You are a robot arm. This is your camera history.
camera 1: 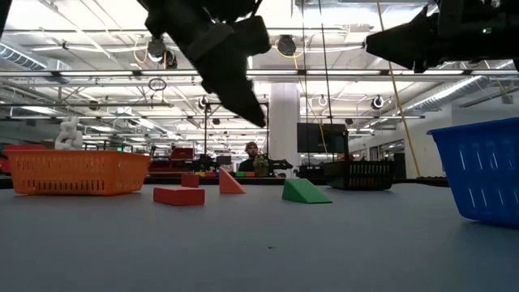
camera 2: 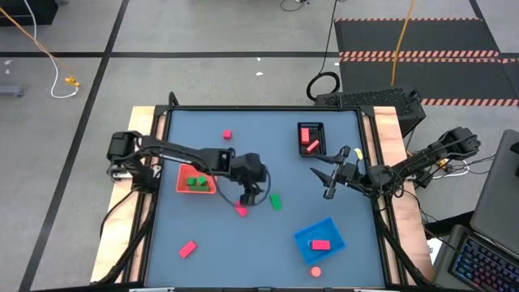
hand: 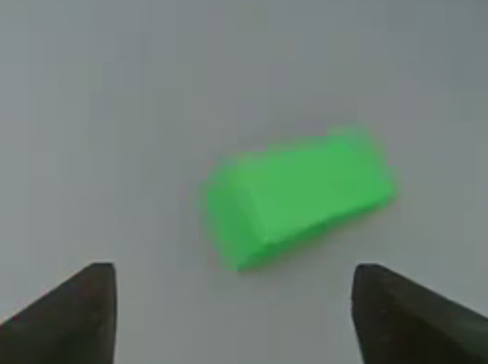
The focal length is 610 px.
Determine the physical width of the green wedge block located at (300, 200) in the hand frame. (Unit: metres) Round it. 0.03
